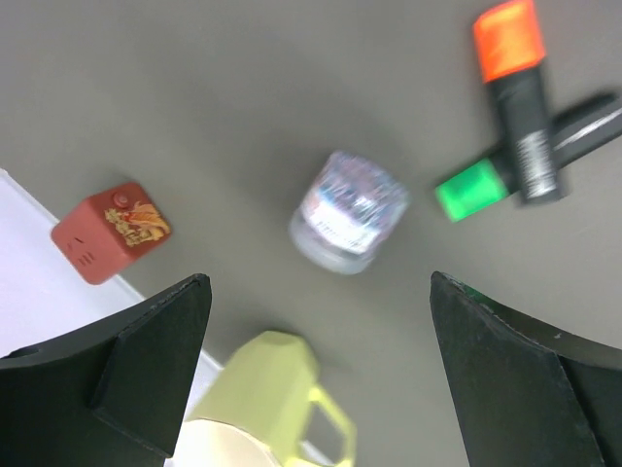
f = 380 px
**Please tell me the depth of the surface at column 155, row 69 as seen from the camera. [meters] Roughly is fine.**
about 0.27 m

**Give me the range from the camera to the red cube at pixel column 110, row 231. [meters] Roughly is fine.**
about 0.28 m

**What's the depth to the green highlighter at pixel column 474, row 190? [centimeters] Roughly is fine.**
about 23 cm

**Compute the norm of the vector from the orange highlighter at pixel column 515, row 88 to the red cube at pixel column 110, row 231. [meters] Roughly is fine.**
about 0.28 m

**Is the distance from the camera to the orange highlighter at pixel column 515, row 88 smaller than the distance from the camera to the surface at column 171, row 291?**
no

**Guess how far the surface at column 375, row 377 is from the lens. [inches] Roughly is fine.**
about 13 in

